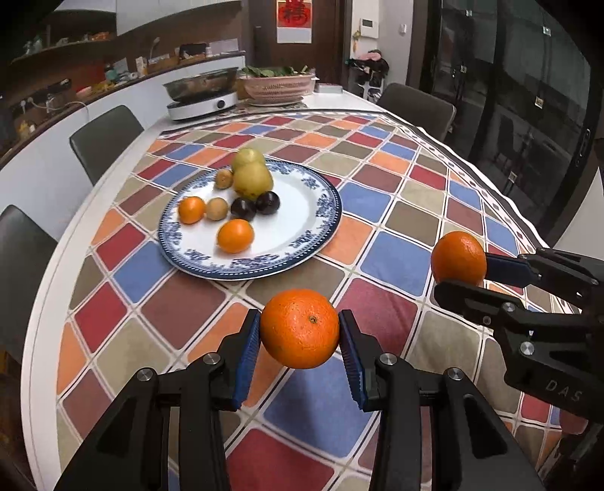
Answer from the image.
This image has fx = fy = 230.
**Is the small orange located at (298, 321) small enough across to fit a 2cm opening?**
No

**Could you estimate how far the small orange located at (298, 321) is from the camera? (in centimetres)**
Approx. 10.3cm

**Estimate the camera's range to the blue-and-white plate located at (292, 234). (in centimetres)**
Approx. 23.9cm

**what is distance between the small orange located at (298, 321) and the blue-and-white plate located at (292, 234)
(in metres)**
Approx. 0.146m

